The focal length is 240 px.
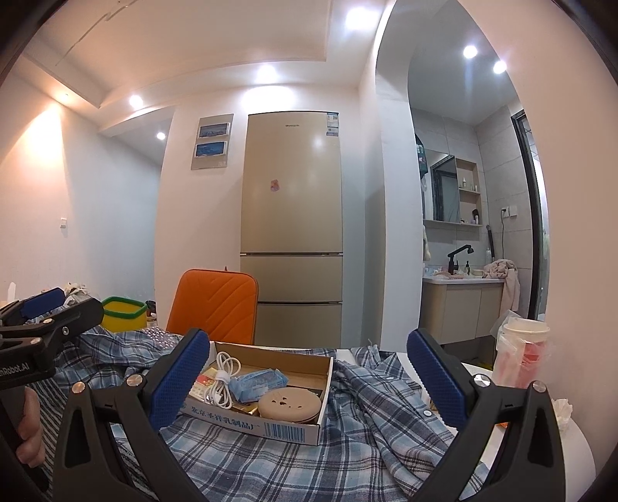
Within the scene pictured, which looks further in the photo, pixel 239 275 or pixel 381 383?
pixel 239 275

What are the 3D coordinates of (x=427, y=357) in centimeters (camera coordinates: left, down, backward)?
(-5.0, 4.1, -8.5)

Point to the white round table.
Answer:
(578, 455)

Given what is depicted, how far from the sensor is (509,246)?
4.655ft

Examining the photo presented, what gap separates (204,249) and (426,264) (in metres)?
1.667

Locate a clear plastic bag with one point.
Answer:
(522, 353)

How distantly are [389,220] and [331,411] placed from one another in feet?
3.708

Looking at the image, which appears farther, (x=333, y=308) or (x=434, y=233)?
(x=434, y=233)

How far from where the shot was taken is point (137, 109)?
163.2cm

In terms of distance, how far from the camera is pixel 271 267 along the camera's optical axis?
116.7cm

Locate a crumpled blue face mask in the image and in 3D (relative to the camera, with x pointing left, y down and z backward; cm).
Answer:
[258, 382], at (7.1, 17.1, -29.5)

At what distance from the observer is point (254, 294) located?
24.38 inches

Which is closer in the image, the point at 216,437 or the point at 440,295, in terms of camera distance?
the point at 216,437

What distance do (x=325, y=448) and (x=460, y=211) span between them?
6.532ft

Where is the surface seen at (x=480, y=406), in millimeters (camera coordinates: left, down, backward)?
(-54, 46, -49)

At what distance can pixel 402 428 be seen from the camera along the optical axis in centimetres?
21.6

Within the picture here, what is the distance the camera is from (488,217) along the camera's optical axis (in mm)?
1673

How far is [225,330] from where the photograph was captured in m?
0.614

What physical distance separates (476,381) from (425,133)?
2.208 m

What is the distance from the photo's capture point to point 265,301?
3.839ft
